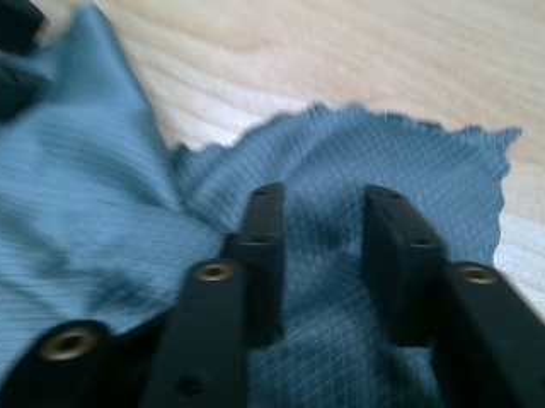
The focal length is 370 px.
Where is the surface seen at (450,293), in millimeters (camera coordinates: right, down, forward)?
(31, 16, 63)

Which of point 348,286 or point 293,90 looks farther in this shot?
point 293,90

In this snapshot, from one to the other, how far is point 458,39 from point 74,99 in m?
0.148

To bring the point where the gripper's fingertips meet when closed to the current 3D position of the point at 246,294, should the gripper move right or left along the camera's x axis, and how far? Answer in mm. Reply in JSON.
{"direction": "left", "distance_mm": 20}

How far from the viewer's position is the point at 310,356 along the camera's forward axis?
0.285 ft

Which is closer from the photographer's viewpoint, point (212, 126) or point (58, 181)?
point (58, 181)

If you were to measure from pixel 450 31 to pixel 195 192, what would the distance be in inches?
4.91

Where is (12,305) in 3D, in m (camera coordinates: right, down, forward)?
(-0.068, 0.027, 0.101)

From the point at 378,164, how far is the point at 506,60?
8.4cm

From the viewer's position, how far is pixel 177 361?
0.051 meters

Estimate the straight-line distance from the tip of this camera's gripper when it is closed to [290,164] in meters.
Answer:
0.021

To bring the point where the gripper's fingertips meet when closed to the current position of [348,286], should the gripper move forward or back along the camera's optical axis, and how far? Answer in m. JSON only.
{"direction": "back", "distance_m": 0.018}

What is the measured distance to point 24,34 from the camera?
150 millimetres

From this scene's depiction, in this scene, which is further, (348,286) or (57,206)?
(57,206)

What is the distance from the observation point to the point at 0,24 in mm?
146

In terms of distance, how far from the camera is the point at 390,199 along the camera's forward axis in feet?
0.293

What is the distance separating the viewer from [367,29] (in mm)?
153

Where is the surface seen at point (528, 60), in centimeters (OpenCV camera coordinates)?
(10.2, -5.7, 14.1)

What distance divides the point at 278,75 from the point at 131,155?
0.223ft

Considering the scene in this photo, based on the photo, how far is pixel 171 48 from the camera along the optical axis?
157 mm

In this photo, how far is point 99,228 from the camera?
4.21 inches

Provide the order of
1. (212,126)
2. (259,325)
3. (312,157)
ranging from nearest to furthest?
(259,325) < (312,157) < (212,126)

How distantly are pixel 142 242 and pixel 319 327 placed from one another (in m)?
0.053

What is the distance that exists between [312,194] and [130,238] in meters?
0.051

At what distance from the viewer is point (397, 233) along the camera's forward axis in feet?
0.242

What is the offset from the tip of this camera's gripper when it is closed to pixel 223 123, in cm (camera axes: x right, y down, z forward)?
(-3.4, -3.7, 3.0)

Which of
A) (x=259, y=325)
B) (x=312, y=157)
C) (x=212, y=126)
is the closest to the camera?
(x=259, y=325)
